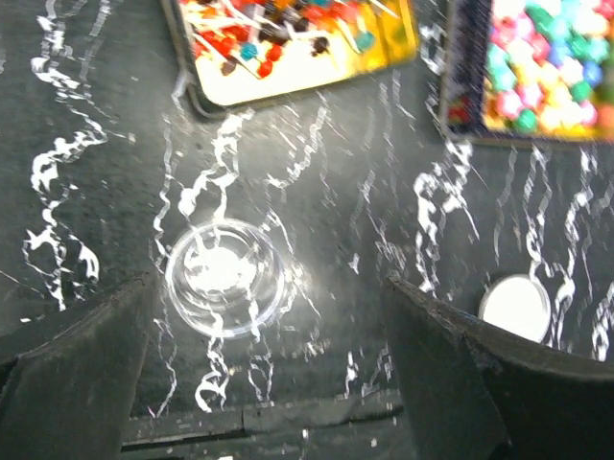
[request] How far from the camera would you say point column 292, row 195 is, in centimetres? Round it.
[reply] 36 centimetres
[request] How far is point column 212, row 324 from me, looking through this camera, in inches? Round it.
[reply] 14 inches
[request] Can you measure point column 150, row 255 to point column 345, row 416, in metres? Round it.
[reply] 0.25 metres
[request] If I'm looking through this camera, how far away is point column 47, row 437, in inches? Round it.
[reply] 3 inches
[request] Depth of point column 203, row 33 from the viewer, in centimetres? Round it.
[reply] 30 centimetres
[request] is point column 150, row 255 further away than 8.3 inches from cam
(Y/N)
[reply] Y
